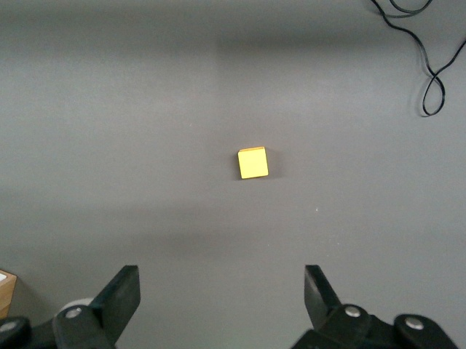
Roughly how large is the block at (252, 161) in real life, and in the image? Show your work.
True span ≈ 5.2 cm
Opposite edges: (251, 148), (255, 176)
Span in pixels = √((255 - 251)² + (176 - 148)²) = 28 px
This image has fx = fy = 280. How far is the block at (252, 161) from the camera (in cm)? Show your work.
Depth = focal length · true span / span in pixels = 280 · 5.2 / 28 = 52.0 cm
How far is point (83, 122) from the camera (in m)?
0.581
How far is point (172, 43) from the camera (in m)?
0.542
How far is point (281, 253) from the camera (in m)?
0.600
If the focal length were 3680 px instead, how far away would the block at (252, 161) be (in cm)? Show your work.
Depth = focal length · true span / span in pixels = 3680 · 5.2 / 28 = 683.4 cm
